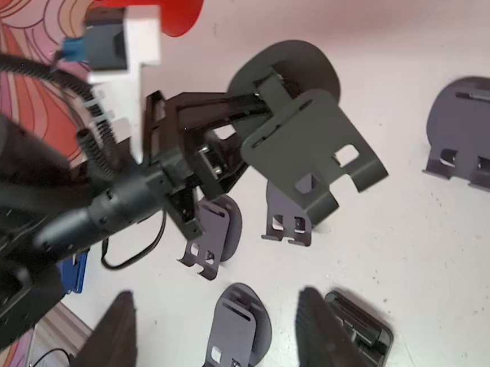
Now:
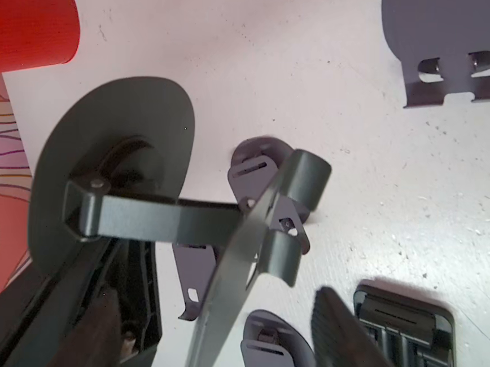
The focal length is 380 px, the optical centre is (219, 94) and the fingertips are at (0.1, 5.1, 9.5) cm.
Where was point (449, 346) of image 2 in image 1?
[383, 354]
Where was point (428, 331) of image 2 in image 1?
[373, 338]
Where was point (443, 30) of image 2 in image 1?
[467, 135]
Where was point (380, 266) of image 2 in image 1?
[355, 283]
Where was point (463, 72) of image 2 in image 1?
[469, 167]
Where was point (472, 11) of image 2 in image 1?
[489, 132]
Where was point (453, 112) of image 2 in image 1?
[451, 192]
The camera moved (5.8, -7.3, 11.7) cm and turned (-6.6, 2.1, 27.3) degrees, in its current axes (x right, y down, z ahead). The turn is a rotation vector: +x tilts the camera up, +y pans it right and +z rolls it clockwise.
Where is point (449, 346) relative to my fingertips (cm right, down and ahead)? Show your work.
Same point in image 1: (383, 354)
Lens distortion: small
With the camera's turn undone = (383, 354) rotated by (6.6, -2.1, -27.3) degrees = (442, 201)
Shift in y = 201 - 346 = -145 px
Pixels from centre = 201 - 94 = 107 px
Depth = (focal length × move down - pixels from centre × move ahead) / shift = (380 × (-7.3) - 107 × 11.7) / (-145) = (-2774 - 1251.9) / (-145) = -4025.9 / (-145) = 27.8 cm
Right of the camera ≈ 16.9 cm
Down from the camera ≈ 17.3 cm
From the fingertips = (right, down, depth) - fingertips = (16.9, 17.3, 27.8) - (0.1, 5.1, 9.5) = (16.8, 12.2, 18.3) cm
If I closed now, would that point be between the fingertips? no
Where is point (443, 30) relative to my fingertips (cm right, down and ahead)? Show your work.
Same point in image 1: (467, 135)
Lens distortion: small, but non-square pixels can throw off triangulation
Depth by eye ≈ 24.0 cm
Right of the camera ≈ 14.2 cm
Down from the camera ≈ -3.8 cm
From the fingertips = (right, down, depth) - fingertips = (14.2, -3.8, 24.0) - (0.1, 5.1, 9.5) = (14.1, -8.9, 14.5) cm
If I closed now, would that point be between the fingertips? no
